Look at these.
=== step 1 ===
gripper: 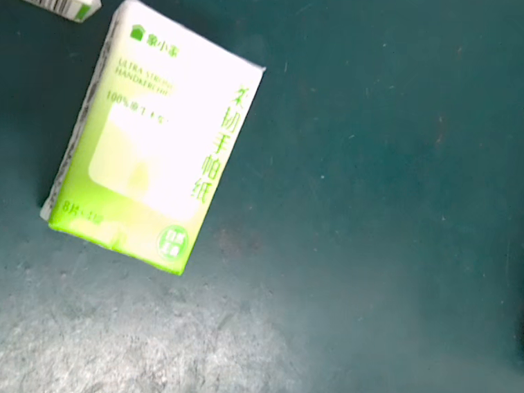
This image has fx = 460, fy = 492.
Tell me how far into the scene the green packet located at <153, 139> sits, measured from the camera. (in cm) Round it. 15cm
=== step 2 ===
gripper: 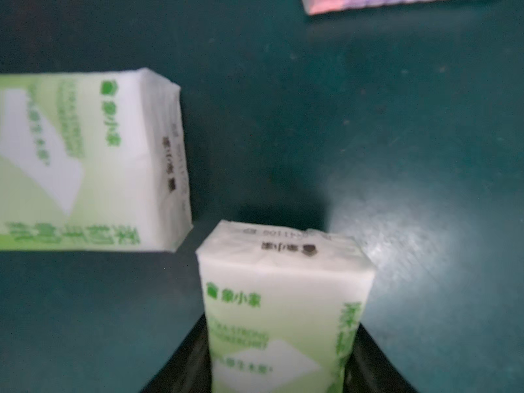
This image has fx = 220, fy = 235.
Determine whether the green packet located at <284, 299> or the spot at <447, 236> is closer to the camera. The green packet located at <284, 299>
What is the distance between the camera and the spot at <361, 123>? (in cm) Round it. 8cm
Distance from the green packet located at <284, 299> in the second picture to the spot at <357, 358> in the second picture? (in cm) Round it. 3cm
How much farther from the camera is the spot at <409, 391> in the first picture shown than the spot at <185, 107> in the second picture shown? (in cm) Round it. 17cm
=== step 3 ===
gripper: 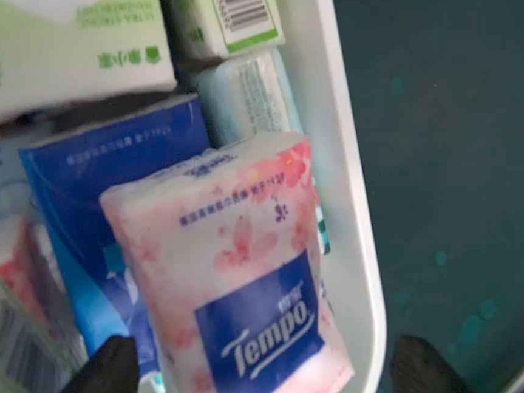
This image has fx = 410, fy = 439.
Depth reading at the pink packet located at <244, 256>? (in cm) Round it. 10cm
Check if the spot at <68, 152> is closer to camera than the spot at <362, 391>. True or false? True
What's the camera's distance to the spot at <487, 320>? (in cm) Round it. 27cm
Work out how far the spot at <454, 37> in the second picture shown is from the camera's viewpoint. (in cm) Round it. 7cm
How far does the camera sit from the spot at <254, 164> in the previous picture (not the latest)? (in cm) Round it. 9cm
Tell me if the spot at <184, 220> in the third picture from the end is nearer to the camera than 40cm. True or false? True
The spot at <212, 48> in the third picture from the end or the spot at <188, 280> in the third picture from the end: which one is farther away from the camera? The spot at <188, 280> in the third picture from the end
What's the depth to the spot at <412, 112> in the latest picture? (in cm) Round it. 22cm
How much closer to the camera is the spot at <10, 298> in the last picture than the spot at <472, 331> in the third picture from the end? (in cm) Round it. 17cm
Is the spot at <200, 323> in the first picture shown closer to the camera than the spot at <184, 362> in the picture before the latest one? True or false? False
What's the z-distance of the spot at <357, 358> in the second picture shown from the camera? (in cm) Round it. 7cm
